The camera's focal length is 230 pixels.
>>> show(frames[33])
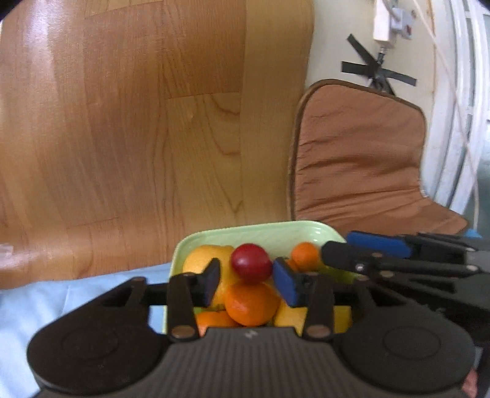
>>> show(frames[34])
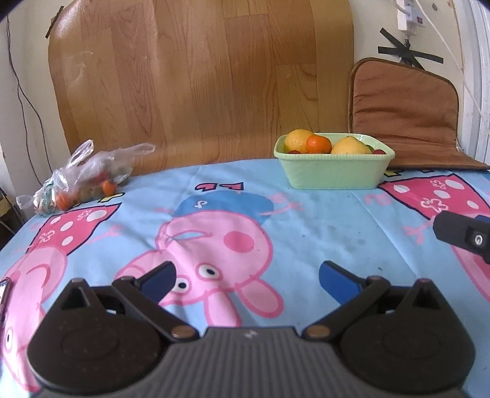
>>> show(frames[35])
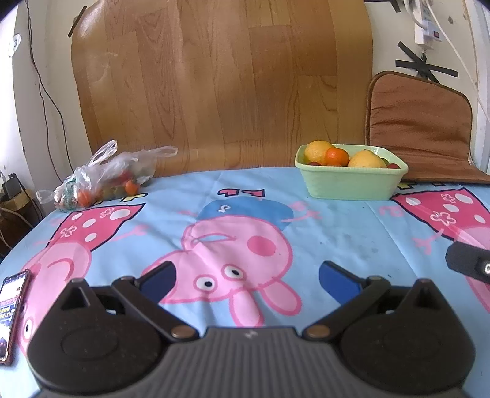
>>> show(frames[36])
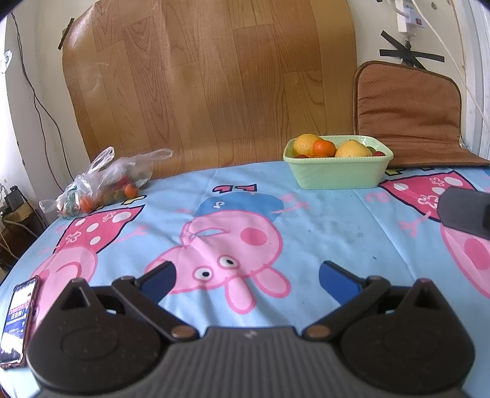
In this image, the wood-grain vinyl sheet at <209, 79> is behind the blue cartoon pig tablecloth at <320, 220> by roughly 17.6 cm.
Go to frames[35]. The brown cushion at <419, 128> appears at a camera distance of 42.2 cm.
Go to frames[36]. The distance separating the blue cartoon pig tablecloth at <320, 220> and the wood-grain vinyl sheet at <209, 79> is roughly 39.4 cm.
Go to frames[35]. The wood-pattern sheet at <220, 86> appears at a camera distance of 44.1 cm.
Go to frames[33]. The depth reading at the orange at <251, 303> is 14.7 cm.
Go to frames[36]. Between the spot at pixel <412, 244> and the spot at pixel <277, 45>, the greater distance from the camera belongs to the spot at pixel <277, 45>.
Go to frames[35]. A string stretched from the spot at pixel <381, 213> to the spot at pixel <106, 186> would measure 49.3 cm.
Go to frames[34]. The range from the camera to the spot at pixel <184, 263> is 20.1 cm.
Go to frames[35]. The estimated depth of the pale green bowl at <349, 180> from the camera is 28.6 cm.
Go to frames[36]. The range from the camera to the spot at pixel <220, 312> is 17.7 cm.
